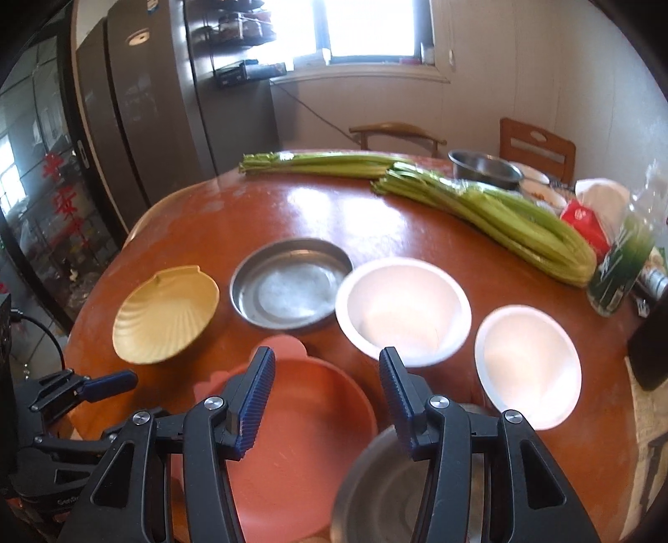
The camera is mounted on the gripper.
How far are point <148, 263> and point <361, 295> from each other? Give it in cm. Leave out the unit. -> 36.5
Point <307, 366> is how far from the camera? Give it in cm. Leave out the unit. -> 18.8
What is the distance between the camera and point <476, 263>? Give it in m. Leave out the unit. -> 0.297
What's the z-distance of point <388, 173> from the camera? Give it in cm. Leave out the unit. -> 43.0
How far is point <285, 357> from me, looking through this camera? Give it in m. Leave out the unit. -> 0.193
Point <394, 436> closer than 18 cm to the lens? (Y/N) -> Y
